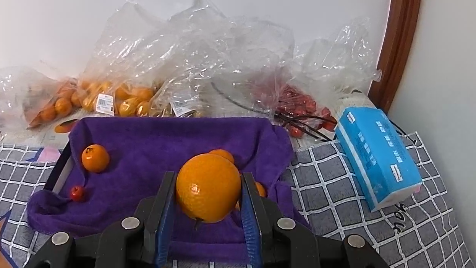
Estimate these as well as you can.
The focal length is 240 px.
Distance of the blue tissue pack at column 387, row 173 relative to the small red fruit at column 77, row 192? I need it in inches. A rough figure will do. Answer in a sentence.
The distance separating the small red fruit at column 77, row 192 and the blue tissue pack at column 387, row 173 is roughly 16 in.
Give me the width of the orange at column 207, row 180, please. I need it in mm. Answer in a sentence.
Edge to edge, the orange at column 207, row 180 spans 30 mm.
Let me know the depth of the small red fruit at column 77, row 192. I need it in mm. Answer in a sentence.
From the lens, the small red fruit at column 77, row 192 is about 280 mm away.
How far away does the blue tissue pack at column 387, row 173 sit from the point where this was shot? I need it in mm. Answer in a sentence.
The distance from the camera to the blue tissue pack at column 387, row 173 is 230 mm.
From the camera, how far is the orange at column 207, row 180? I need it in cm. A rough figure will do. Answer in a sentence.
The distance from the camera to the orange at column 207, row 180 is 10 cm.
